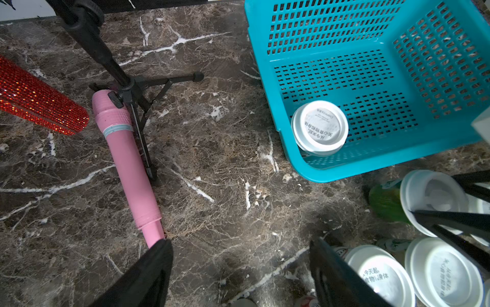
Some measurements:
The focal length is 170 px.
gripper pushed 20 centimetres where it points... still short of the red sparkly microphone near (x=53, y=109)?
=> no
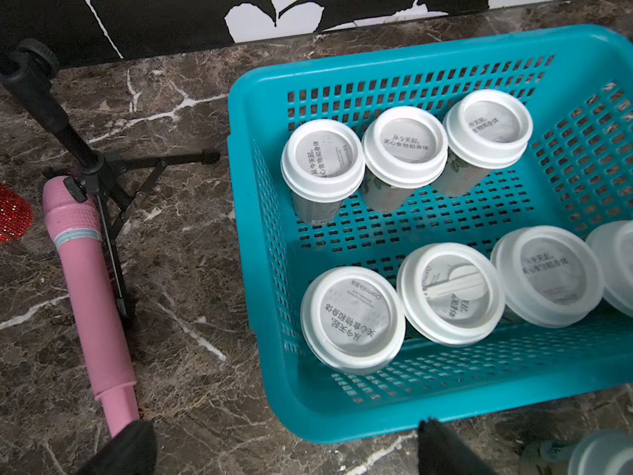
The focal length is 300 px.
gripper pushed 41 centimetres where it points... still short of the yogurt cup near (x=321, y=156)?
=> no
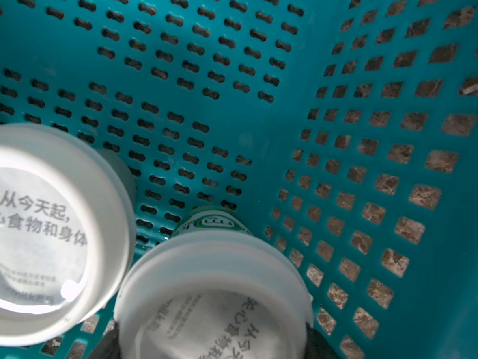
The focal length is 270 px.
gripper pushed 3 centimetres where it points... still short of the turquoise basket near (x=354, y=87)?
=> yes
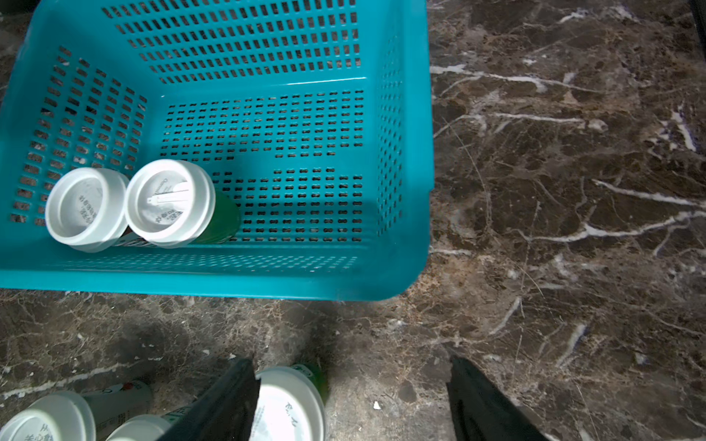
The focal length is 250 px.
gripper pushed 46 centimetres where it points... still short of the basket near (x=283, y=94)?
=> no
